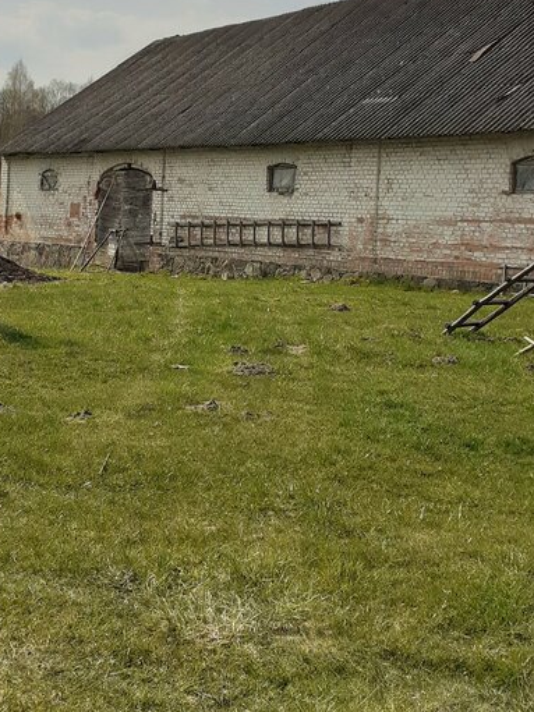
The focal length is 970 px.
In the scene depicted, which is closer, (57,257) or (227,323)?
(227,323)

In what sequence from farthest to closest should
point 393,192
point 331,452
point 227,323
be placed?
point 393,192 → point 227,323 → point 331,452

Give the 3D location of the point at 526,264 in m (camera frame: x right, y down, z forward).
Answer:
(4.40, -1.59, 16.62)

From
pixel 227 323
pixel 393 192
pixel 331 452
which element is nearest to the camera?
pixel 331 452

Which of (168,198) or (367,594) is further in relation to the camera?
(168,198)

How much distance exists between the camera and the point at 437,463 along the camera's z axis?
6.57m

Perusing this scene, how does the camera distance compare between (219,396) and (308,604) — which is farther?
(219,396)

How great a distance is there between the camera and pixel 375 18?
77.5 ft

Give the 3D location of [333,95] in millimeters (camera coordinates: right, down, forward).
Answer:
(1480, -5736, 20889)

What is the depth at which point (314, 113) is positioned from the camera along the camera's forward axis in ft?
67.3

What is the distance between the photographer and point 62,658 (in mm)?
3800

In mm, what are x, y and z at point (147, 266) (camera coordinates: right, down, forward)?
(-2853, -2139, 22950)

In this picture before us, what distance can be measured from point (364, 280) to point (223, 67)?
1007cm

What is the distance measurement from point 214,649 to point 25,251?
22.8m

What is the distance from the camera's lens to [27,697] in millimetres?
3504

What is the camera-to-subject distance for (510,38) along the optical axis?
19359 millimetres

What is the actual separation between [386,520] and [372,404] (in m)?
2.48

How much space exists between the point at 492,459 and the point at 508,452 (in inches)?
8.9

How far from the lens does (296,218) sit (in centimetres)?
2031

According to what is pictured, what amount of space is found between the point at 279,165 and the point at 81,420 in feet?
47.0

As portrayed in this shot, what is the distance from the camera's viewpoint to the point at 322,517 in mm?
5413

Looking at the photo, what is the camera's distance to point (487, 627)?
4.22 m

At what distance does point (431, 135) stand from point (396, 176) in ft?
4.12
